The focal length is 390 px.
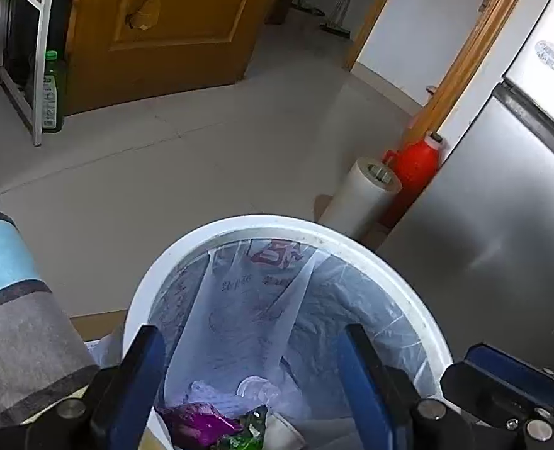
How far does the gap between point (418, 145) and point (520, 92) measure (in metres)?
0.533

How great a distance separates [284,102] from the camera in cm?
161.9

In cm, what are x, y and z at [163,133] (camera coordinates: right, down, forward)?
(-34.3, -28.0, 112.2)

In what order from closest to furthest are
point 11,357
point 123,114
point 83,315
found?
point 11,357 → point 83,315 → point 123,114

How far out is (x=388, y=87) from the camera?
227.8 cm

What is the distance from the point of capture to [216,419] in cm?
29.3

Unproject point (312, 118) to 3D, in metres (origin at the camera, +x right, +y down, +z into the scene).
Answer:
(0.156, -0.454, 1.612)

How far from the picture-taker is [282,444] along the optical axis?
1.064 feet

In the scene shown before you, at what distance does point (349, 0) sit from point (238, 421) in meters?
3.748

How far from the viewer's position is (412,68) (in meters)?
2.157

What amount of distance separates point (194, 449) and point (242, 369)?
0.121 metres

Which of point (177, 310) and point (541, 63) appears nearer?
point (177, 310)

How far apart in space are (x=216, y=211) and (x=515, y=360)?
0.872 meters

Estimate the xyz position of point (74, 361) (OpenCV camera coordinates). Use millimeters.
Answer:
(-82, 56, 136)

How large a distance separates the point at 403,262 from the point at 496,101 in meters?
0.364

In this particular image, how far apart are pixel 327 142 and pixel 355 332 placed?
1446 millimetres

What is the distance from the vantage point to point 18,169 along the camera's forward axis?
0.802 metres

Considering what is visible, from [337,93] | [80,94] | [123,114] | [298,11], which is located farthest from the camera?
[298,11]

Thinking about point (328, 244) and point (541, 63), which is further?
point (541, 63)

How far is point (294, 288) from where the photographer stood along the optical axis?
1.131 ft

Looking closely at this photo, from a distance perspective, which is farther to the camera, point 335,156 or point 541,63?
point 335,156

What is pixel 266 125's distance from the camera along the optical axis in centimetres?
140.9

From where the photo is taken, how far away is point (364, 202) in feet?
2.982
